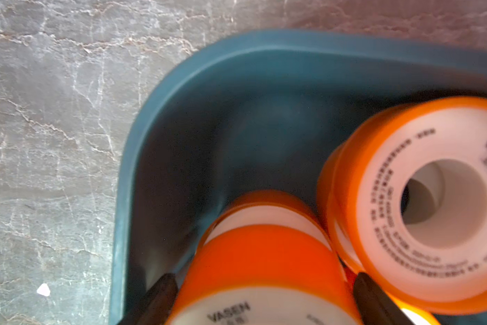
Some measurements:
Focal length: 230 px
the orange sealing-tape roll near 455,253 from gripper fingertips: 0.073 metres
